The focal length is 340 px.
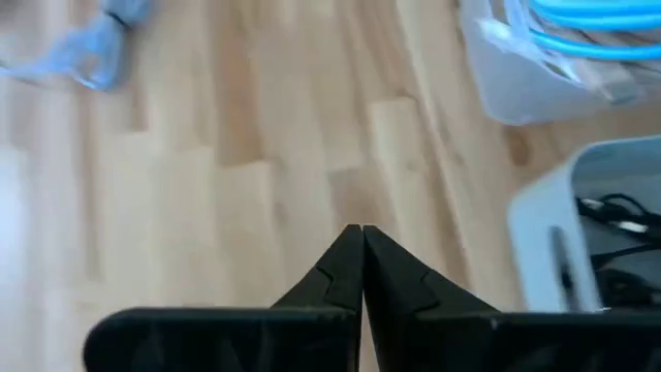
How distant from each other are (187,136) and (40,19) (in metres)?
0.18

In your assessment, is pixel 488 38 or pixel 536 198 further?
pixel 488 38

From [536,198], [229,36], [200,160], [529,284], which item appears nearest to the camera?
[536,198]

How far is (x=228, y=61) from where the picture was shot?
27.8 cm

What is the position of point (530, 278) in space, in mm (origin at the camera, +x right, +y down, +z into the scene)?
(133, 60, 223)

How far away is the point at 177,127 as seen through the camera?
0.27 metres

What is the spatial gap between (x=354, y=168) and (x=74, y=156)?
0.724 feet

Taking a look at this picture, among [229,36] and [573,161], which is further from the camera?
[229,36]

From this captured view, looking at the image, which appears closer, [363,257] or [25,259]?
[363,257]

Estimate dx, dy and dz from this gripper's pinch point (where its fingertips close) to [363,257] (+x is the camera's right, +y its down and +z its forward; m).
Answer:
(-0.003, -0.002, -0.025)

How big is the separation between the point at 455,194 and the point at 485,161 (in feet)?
0.12

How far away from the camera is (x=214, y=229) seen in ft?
0.81

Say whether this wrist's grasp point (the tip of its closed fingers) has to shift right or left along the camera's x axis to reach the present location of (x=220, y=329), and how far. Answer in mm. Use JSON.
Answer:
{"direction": "left", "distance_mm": 22}

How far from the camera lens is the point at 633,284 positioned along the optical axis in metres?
0.22

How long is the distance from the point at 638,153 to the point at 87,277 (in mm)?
378

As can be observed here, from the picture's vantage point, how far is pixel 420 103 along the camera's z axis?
0.27 m

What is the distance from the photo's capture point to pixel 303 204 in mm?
251

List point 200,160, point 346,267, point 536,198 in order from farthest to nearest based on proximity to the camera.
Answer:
1. point 200,160
2. point 536,198
3. point 346,267

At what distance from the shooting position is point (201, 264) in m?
0.24

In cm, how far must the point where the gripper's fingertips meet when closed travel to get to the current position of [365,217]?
14.0

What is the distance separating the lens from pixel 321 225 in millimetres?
248

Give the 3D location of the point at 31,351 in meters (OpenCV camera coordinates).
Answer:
(-0.210, 0.113, 0.231)

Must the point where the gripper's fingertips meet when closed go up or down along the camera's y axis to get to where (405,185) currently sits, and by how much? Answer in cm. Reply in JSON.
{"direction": "up", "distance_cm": 2.2}

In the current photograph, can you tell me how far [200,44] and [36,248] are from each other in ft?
0.66

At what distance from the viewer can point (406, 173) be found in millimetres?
256

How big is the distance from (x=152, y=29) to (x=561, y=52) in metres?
0.31

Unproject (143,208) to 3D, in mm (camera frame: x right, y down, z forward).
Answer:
(-144, 14, 252)
